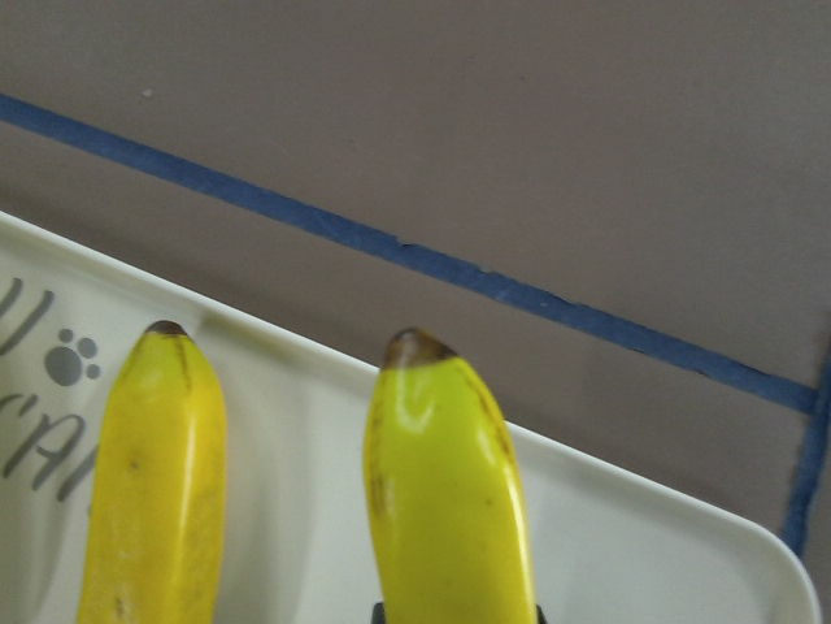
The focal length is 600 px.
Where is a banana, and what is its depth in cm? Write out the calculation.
Position in the image: (157, 514)
Opposite edges: (96, 469), (225, 484)
Span in pixels = sqrt((225 - 96)**2 + (484 - 469)**2) = 130 px
Actual span ~ 3.7 cm
Distance from the camera = focal length * actual span / span in pixels = 600 * 3.7 / 130 = 17.1 cm
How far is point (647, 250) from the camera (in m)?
0.23
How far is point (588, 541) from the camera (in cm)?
21.1
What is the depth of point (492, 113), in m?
0.23
